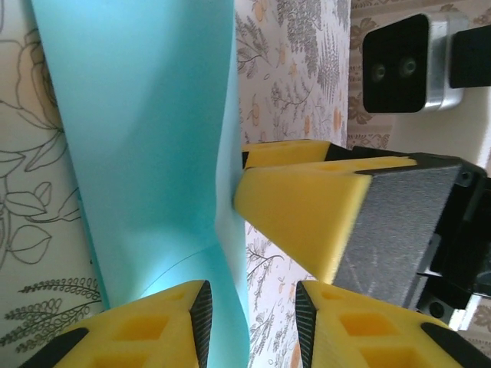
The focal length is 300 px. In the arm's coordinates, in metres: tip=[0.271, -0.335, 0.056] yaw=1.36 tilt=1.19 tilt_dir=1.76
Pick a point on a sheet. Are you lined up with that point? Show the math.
Sheet: pixel (146, 138)
Where the gripper would land if lowered vertically: (161, 276)
Gap right in the picture ≈ -0.006 m
Gap up in the picture ≈ 0.050 m
Picture right, in the arm's axes = (cos(yaw), sin(yaw)) = (cos(1.36), sin(1.36)) = (0.209, 0.978)
Picture up, in the arm's axes = (-sin(yaw), cos(yaw)) = (-0.978, 0.209)
Move = gap right × picture right + gap up × picture up = -0.006 × (0.209, 0.978) + 0.050 × (-0.978, 0.209) = (-0.050, 0.005) m
New position = tip + move = (0.271, -0.335) + (-0.050, 0.005) = (0.221, -0.330) m
Length of the move = √((-0.050)² + 0.005²) = 0.050 m
Lined up (within 0.02 m)? 0.050 ≥ 0.02, so no
